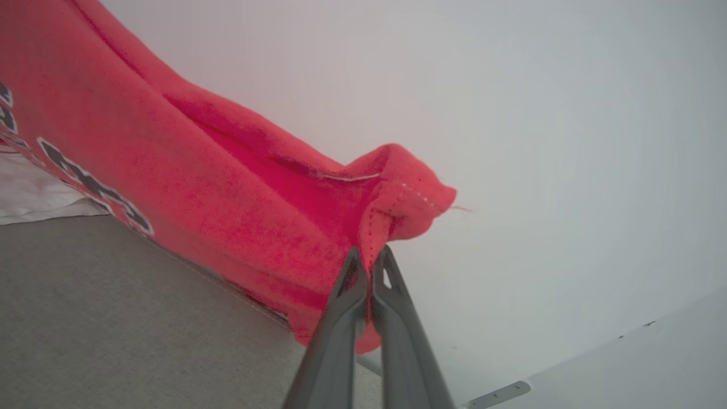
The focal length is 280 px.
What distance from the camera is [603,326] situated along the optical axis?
315 millimetres

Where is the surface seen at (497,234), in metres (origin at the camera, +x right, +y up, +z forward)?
(0.131, -0.029, 0.275)

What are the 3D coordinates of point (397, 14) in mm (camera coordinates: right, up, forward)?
(24, 135, 197)

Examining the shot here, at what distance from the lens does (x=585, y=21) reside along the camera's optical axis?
18.6 centimetres

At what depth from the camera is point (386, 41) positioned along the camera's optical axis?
0.679 ft

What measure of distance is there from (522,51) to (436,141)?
0.09 m

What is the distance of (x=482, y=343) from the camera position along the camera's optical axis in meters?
0.37

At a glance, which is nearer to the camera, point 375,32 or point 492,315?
point 375,32

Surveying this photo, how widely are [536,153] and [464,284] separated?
16.5 cm

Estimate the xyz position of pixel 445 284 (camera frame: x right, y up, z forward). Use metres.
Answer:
(0.095, -0.093, 0.325)

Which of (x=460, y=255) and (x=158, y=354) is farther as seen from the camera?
(x=460, y=255)

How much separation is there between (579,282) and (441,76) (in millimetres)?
251

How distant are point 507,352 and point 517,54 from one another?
356 millimetres

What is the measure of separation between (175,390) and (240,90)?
0.809 ft

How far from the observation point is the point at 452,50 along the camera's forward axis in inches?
7.90

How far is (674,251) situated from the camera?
0.793 ft

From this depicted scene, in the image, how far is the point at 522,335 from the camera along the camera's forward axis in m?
0.34

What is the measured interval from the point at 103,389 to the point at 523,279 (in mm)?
368

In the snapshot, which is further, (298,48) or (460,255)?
(460,255)

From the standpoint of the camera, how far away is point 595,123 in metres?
0.20

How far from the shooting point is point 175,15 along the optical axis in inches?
9.01
